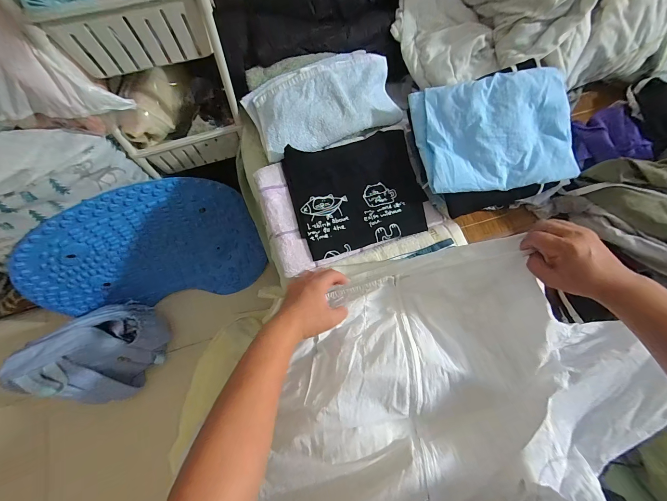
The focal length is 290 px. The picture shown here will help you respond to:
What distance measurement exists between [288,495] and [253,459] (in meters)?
0.17

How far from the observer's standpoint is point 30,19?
1.324ft

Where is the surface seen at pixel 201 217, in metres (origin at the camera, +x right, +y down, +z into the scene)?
(-0.391, -0.099, 0.848)

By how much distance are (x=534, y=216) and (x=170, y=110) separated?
0.86m

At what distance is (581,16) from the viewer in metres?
0.53

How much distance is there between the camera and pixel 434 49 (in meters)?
0.62

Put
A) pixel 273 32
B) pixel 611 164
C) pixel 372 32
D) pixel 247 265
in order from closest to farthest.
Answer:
pixel 611 164 → pixel 273 32 → pixel 372 32 → pixel 247 265

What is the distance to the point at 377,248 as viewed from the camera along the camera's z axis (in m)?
0.56

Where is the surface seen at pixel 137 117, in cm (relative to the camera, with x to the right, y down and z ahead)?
(-42.5, -28.8, 61.9)

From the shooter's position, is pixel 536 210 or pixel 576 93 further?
pixel 576 93

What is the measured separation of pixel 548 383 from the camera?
0.40 meters

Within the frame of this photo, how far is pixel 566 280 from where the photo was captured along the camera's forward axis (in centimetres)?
36.7

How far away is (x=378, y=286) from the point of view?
45.8cm

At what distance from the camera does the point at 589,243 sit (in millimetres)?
345

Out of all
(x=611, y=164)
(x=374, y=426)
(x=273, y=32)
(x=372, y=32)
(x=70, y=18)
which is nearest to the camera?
(x=374, y=426)

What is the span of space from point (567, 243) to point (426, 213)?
254 mm

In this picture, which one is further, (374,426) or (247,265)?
(247,265)

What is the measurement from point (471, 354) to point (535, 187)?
0.35 m

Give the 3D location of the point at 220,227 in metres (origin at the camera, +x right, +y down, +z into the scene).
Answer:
(-0.357, -0.072, 0.902)

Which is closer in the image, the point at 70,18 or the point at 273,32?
the point at 70,18

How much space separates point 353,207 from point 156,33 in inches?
17.40

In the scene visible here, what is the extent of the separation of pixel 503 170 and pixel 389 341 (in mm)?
370

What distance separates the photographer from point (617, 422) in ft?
1.31
